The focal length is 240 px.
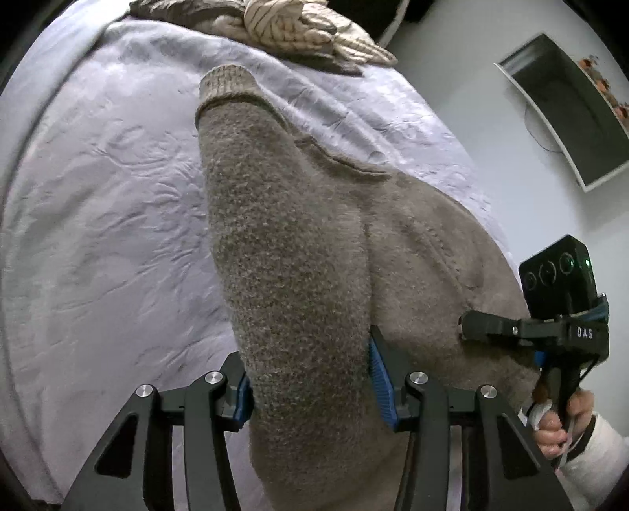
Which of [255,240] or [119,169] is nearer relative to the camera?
[255,240]

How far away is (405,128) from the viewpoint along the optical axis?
0.354 meters

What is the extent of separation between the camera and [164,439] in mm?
53

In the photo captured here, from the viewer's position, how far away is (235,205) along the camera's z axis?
9.0cm

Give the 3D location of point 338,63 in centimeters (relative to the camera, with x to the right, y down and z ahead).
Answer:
(4.4, -40.1, 35.2)

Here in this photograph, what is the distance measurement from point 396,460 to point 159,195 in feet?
0.829

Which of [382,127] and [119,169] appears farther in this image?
[382,127]

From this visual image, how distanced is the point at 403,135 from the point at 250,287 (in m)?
0.383

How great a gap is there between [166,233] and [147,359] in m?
0.098

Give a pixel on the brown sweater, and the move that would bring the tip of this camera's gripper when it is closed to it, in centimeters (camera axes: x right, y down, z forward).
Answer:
(299,252), offset (-0.6, -4.0, -3.9)

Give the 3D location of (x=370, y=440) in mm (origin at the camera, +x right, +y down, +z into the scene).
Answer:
(26, 84, 93)

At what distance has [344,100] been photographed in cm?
30.5

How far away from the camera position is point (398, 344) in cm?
11.5

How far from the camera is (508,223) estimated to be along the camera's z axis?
831 mm

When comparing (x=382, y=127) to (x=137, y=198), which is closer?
(x=137, y=198)

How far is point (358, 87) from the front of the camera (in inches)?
13.72

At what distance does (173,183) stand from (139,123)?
0.097 meters

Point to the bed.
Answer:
(98, 204)

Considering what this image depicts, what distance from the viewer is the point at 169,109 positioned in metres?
0.181
